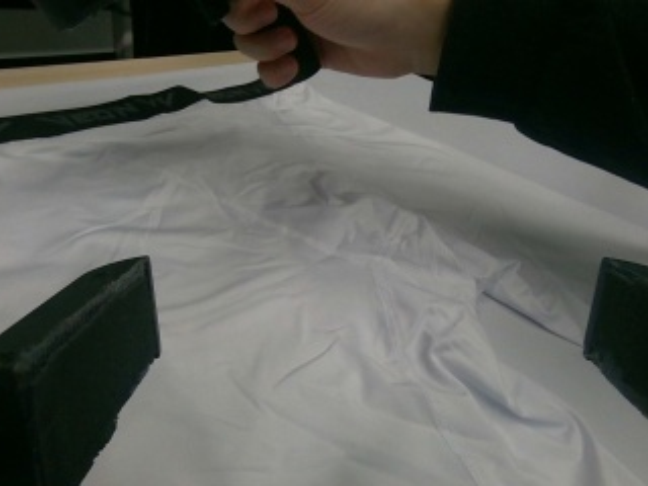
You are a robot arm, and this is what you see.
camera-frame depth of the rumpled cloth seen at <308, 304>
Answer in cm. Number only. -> 22.8
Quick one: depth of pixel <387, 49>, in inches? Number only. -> 9.7
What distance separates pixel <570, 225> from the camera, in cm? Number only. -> 36.5
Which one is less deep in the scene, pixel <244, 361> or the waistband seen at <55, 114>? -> pixel <244, 361>
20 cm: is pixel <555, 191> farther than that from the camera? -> Yep.
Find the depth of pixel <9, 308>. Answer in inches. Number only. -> 7.5
